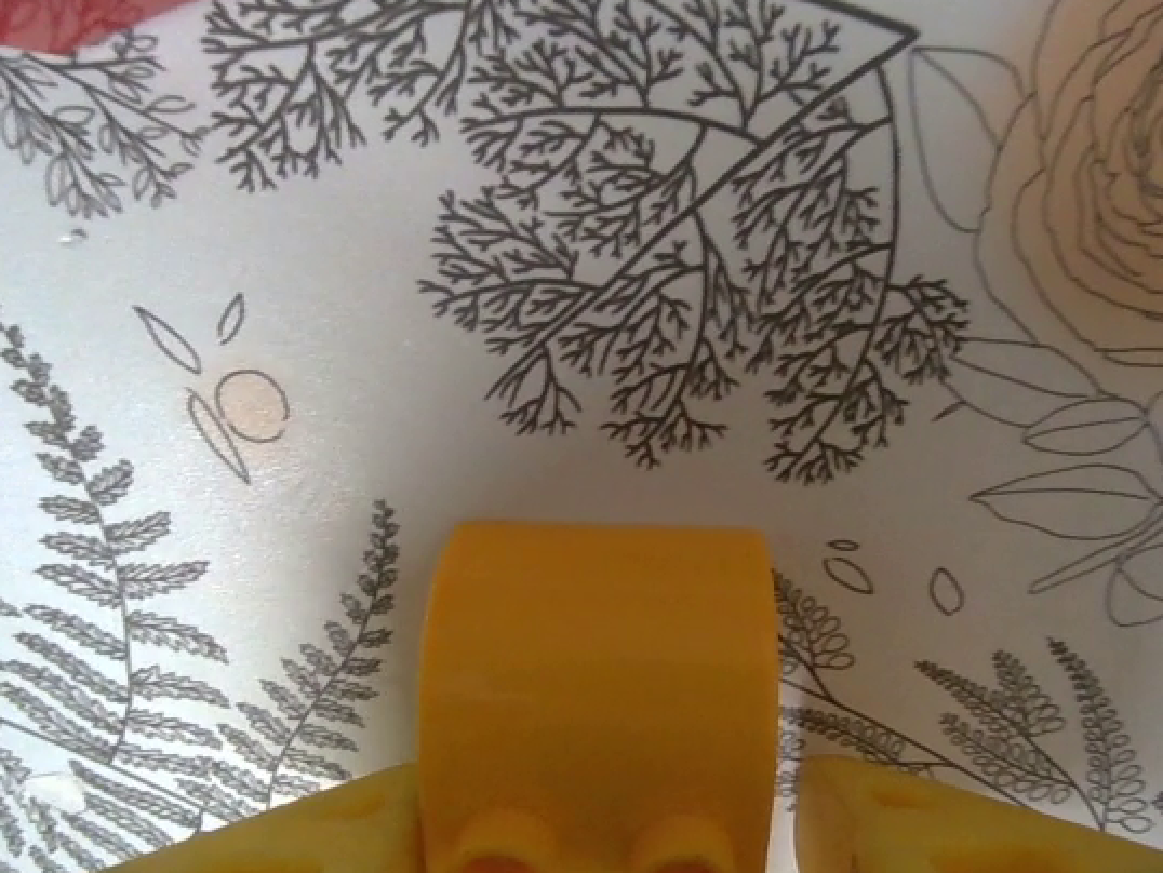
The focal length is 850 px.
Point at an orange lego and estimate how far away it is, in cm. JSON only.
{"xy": [597, 703], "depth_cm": 7.3}
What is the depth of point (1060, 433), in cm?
8.0
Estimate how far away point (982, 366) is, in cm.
7.8
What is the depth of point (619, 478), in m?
0.083
